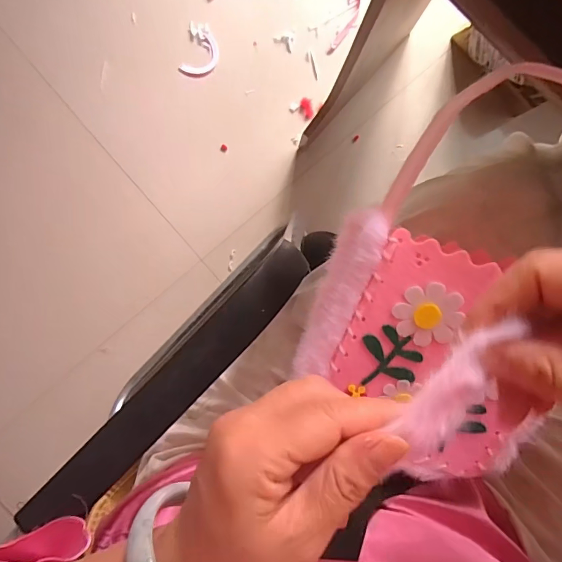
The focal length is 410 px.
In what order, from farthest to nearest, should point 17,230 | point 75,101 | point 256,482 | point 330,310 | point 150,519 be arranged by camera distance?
point 17,230 > point 75,101 > point 330,310 > point 150,519 > point 256,482

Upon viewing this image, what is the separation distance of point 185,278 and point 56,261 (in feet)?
1.565

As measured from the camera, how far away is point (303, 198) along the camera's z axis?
886mm

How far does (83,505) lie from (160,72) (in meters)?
0.790

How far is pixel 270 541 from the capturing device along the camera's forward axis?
0.515 ft

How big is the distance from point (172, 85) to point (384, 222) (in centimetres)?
74.4

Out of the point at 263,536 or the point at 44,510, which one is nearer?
the point at 263,536

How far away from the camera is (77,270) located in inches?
46.02

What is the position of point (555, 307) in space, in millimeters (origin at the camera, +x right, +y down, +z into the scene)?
(101, 10, 152)

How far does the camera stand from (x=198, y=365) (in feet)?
0.963

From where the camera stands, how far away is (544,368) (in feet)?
0.502

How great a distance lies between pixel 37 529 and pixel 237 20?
874 millimetres

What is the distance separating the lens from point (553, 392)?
15.1 centimetres

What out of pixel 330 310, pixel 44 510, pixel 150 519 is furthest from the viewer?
pixel 44 510

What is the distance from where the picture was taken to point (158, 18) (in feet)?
2.669

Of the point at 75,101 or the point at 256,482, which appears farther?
the point at 75,101

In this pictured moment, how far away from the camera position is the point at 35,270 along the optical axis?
3.702ft

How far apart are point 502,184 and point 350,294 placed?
0.119 m

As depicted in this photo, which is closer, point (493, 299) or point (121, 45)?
point (493, 299)

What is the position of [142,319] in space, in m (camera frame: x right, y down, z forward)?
(-0.298, 0.083, 0.891)

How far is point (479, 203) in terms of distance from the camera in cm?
25.9

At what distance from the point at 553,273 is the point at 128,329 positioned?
861 millimetres

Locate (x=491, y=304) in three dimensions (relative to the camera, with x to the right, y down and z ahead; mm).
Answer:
(84, 9, 165)
